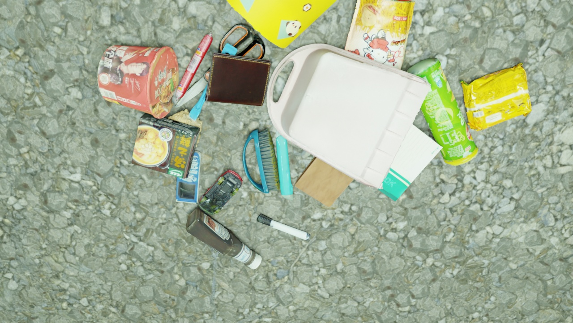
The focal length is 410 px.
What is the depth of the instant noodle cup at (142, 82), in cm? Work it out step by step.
Edge pixels: (97, 81), (178, 81)
Physical size ≈ 15.5 cm
Size in the image = 178 − 97 = 81 px
Distance = focal length × physical size / size in the image = 410 × 15.5 / 81 = 78.5 cm
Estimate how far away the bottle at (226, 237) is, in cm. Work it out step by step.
Edge pixels: (188, 215), (257, 267)
Physical size ≈ 19.6 cm
Size in the image = √((257 − 188)² + (267 − 215)²) = 86 px
Distance = focal length × physical size / size in the image = 410 × 19.6 / 86 = 93.4 cm
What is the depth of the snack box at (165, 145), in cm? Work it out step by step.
Edge pixels: (135, 138), (193, 153)
Physical size ≈ 12.2 cm
Size in the image = √((193 − 135)² + (153 − 138)²) = 60 px
Distance = focal length × physical size / size in the image = 410 × 12.2 / 60 = 83.4 cm
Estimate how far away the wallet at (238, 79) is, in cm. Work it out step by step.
Edge pixels: (210, 75), (267, 83)
Physical size ≈ 11.4 cm
Size in the image = √((267 − 210)² + (83 − 75)²) = 58 px
Distance = focal length × physical size / size in the image = 410 × 11.4 / 58 = 80.6 cm
